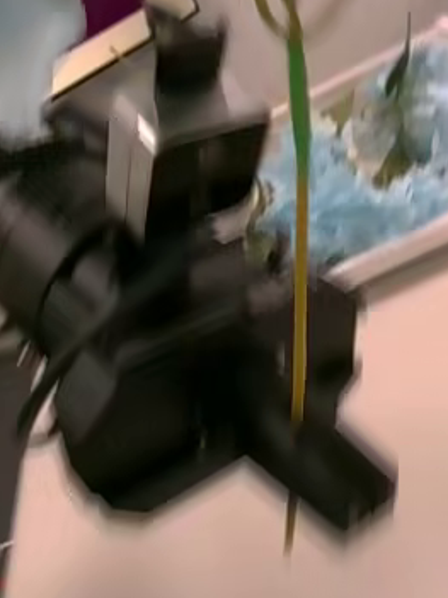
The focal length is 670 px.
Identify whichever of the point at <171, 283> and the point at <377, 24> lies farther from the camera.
The point at <377, 24>
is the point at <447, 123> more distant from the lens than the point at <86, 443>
Yes
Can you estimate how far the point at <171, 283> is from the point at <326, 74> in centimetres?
228.3 centimeters
